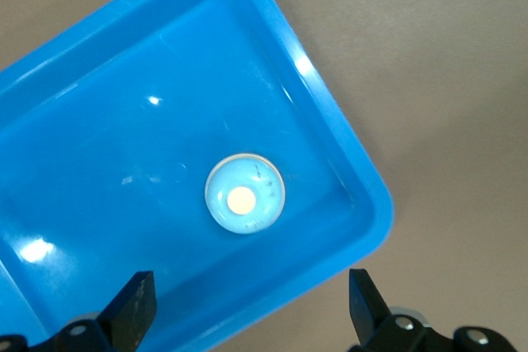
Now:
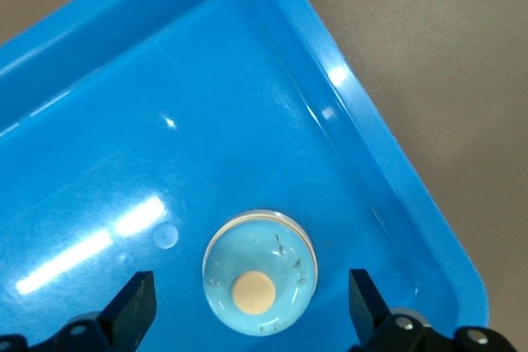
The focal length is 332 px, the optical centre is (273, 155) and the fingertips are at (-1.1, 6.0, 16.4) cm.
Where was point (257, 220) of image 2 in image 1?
[242, 158]
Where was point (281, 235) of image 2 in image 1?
[259, 166]
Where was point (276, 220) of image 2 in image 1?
[256, 158]
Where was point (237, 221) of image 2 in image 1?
[228, 159]
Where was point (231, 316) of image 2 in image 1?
[226, 219]
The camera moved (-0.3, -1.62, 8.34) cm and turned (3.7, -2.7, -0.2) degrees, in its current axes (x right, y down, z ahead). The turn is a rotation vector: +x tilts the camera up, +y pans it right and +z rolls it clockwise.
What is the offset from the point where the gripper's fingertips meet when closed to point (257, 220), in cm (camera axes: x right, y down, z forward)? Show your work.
Same point in image 1: (242, 158)
Lens distortion: small
With the camera's turn undone = (242, 158) rotated by (-3.7, 2.7, 0.2) degrees = (258, 179)
Shift in y = 179 - 220 = -41 px
Pixels from centre = 179 - 155 = 24 px
Depth = (focal length * move down - pixels from centre * move ahead) / shift = (332 * (-1.62) - 24 * 8.34) / (-41) = (-537.84 - 200.16) / (-41) = -738 / (-41) = 18.0 cm
Right of the camera = (x - centre x) * depth / focal length = (257 - 273) * 18.0 / 332 = -0.9 cm
Down from the camera = (y - centre y) * depth / focal length = (220 - 155) * 18.0 / 332 = 3.5 cm
Offset = (right, down, depth) - fingertips = (-0.9, 3.5, 18.0) - (-1.1, 6.0, 16.4) = (0.2, -2.5, 1.6) cm
Would closing now pinch that exact spot? no
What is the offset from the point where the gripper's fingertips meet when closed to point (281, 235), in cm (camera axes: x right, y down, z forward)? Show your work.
Same point in image 1: (259, 166)
Lens distortion: small
With the camera's turn undone = (259, 166) rotated by (-3.7, 2.7, 0.2) degrees = (275, 188)
Shift in y = 188 - 235 = -47 px
Pixels from centre = 188 - 155 = 33 px
Depth = (focal length * move down - pixels from centre * move ahead) / shift = (332 * (-1.62) - 33 * 8.34) / (-47) = (-537.84 - 275.22) / (-47) = -813.06 / (-47) = 17.3 cm
Right of the camera = (x - centre x) * depth / focal length = (281 - 273) * 17.3 / 332 = 0.4 cm
Down from the camera = (y - centre y) * depth / focal length = (235 - 155) * 17.3 / 332 = 4.2 cm
Offset = (right, down, depth) - fingertips = (0.4, 4.2, 17.3) - (-1.1, 6.0, 16.4) = (1.5, -1.8, 0.9) cm
Would closing now pinch that exact spot? maybe
